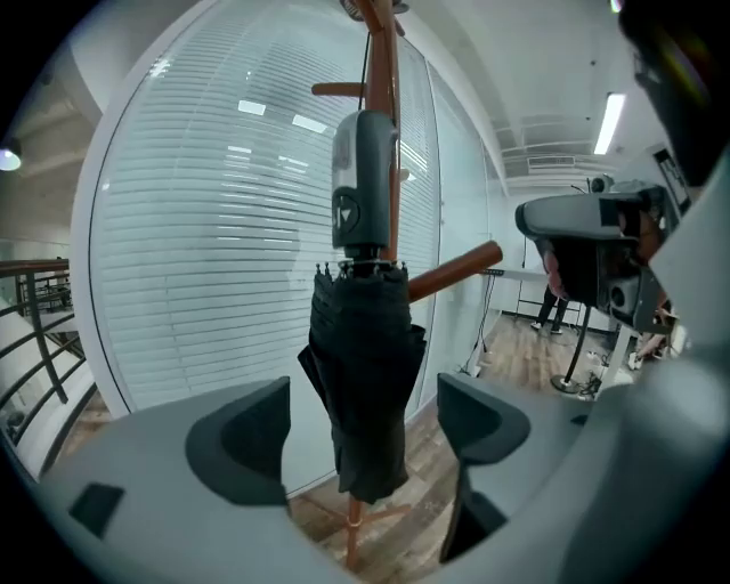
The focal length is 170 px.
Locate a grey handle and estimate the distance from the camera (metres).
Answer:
(363, 178), 0.08 m
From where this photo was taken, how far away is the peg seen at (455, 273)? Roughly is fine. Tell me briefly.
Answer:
The camera is separated from the peg seen at (455, 273) by 0.11 m.
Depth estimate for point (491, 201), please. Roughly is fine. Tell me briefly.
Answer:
The estimated depth of point (491, 201) from the camera is 1.43 m.
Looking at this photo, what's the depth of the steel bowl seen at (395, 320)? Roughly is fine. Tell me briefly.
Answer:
I don't see any steel bowl in this image.
